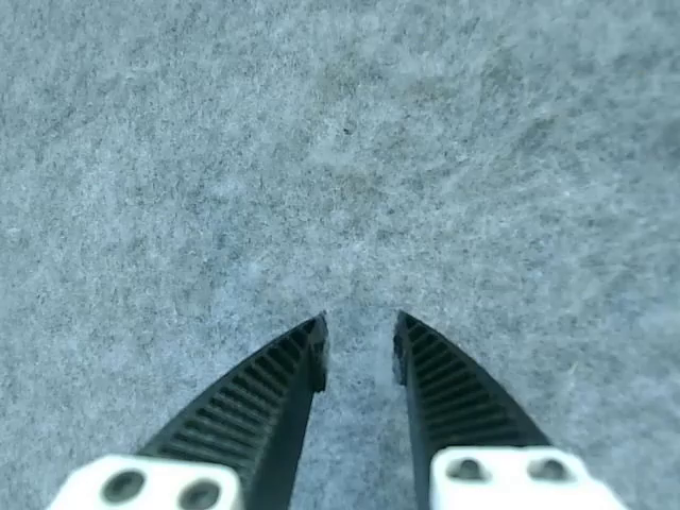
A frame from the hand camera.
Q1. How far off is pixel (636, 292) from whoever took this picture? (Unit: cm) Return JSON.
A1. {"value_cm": 10.4}

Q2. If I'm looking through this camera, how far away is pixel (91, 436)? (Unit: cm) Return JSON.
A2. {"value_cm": 16.7}

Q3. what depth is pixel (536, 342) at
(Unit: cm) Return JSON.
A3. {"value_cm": 11.2}

